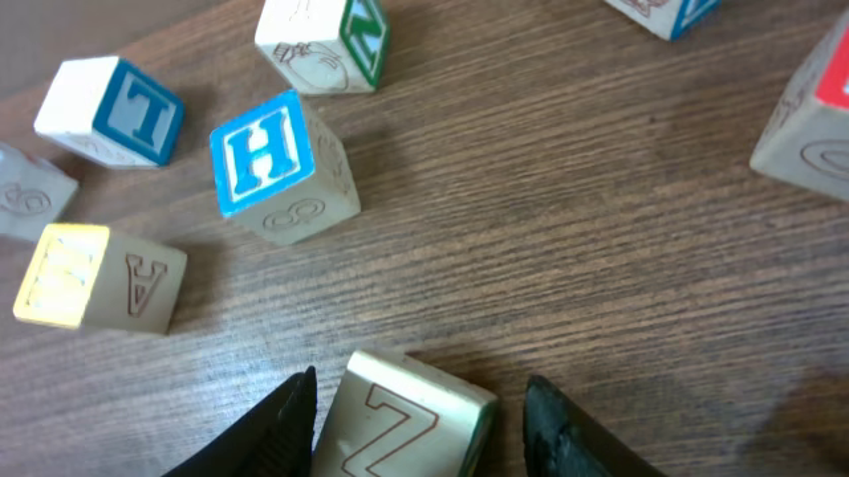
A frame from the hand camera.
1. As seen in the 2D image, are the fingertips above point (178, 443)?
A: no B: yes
B
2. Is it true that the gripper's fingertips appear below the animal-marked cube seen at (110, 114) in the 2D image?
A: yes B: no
A
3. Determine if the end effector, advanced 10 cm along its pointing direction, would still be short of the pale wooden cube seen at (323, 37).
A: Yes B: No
B
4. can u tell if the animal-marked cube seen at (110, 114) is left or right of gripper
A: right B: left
B
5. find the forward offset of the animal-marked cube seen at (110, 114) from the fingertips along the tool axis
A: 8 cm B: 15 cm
A
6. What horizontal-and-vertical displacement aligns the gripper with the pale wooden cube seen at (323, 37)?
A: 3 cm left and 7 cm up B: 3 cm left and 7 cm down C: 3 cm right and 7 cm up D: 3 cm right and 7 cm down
A
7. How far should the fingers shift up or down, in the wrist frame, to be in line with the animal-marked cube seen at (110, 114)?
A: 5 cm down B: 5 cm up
B
